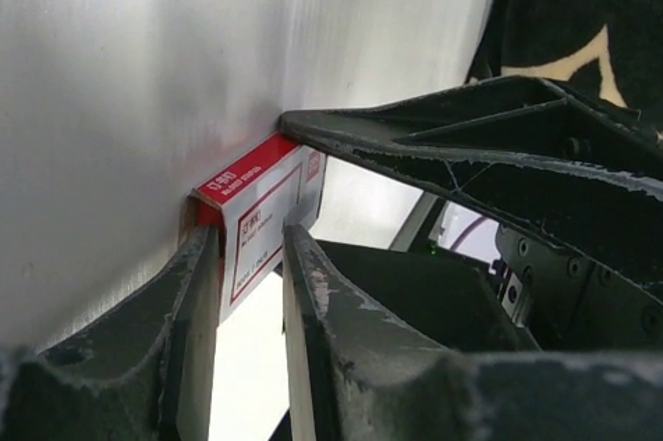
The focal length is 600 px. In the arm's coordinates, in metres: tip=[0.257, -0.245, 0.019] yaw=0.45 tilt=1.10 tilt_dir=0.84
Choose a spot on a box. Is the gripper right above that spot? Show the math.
Box: pixel (270, 201)
Going straight down, the gripper lands at: (199, 217)
Error right in the picture: about 0.022 m
Error up in the picture: about -0.005 m (as if seen from straight overhead; perspective puts the point's pixel above the landing spot)
Picture right, in the arm's axes = (cos(yaw), sin(yaw)) = (cos(0.45), sin(0.45)) = (0.900, 0.435)
Picture up, in the arm's axes = (-sin(yaw), cos(yaw)) = (-0.435, 0.900)
Move = error right * picture right + error up * picture up = 0.022 * (0.900, 0.435) + (-0.005) * (-0.435, 0.900) = (0.022, 0.005) m
Target = tip + move = (0.257, -0.245) + (0.022, 0.005) = (0.279, -0.240) m
Length of the move = sqrt(0.022^2 + 0.005^2) = 0.023 m
Lined up (within 0.02 m)? 0.023 >= 0.02, so no
